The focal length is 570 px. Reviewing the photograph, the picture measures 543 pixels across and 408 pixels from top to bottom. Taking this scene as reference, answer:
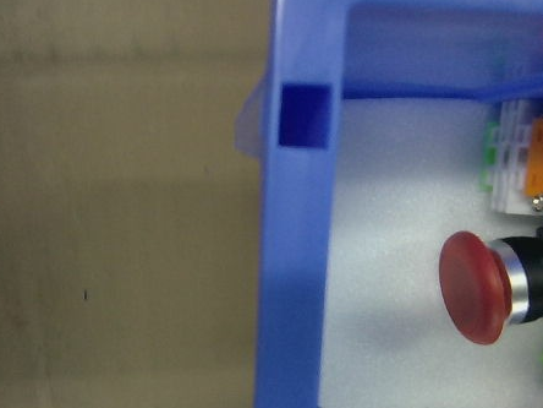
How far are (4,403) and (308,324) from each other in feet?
0.983

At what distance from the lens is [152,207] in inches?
12.55

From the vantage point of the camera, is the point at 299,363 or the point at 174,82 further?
the point at 174,82

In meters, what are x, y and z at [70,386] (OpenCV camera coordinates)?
(-0.122, 0.111, 0.332)

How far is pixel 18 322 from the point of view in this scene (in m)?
0.320

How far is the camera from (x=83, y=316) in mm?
325

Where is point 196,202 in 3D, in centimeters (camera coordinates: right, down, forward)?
(-4.3, -0.1, 32.2)

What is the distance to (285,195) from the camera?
0.098 m

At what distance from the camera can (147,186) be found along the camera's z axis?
31.6cm

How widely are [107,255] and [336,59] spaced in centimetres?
25.2

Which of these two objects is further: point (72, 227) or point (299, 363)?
point (72, 227)

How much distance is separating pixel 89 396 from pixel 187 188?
14.3 cm

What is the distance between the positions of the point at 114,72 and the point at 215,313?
0.487 feet

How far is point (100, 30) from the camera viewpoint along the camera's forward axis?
29.7 centimetres

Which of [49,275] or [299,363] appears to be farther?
[49,275]

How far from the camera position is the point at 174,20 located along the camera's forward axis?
0.301 metres

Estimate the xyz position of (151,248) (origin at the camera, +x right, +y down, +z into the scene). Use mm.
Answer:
(-70, 25, 323)

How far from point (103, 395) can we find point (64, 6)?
223 millimetres

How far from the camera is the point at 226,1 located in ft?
0.996

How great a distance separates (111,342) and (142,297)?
3.4 cm

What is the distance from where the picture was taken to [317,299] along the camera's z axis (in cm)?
10.1
